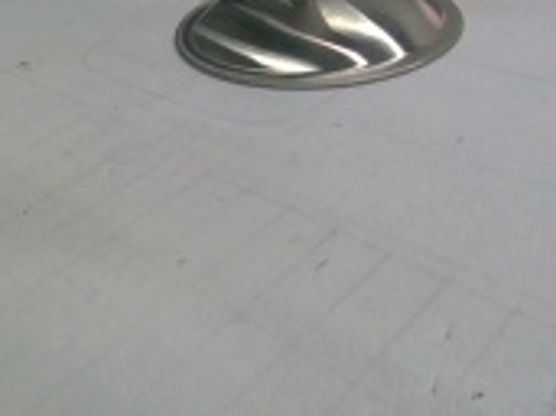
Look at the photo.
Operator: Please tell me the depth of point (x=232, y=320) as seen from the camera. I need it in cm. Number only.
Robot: 20.6
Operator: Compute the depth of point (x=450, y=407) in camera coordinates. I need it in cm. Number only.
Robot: 18.1
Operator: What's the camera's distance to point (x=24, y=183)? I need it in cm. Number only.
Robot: 26.7
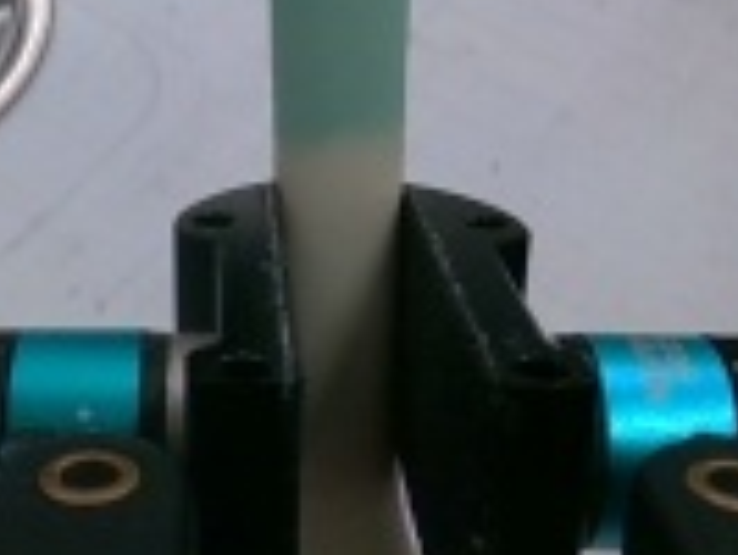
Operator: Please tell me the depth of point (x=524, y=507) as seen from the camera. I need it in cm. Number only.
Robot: 7.7
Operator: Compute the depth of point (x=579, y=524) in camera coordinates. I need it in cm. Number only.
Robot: 7.8
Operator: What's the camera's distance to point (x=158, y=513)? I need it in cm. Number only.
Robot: 6.5
